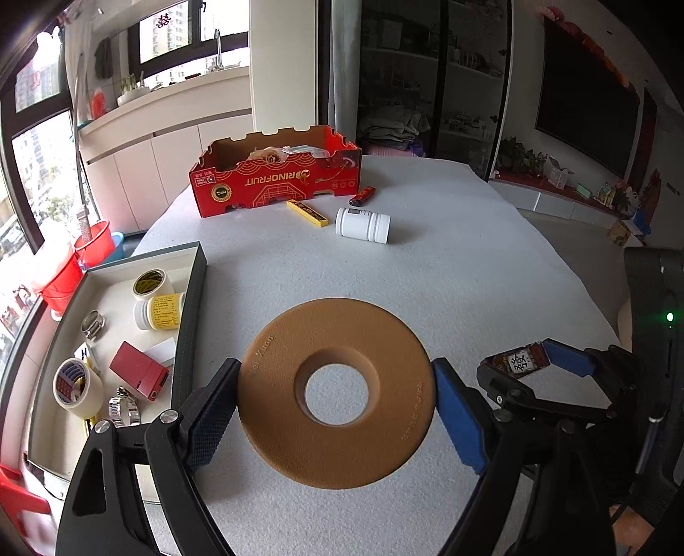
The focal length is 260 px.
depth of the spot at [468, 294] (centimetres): 28
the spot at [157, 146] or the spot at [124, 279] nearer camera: spot at [124, 279]
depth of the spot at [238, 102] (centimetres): 88
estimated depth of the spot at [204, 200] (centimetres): 38
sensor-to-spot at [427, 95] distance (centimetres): 109
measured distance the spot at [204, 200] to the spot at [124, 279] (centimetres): 18
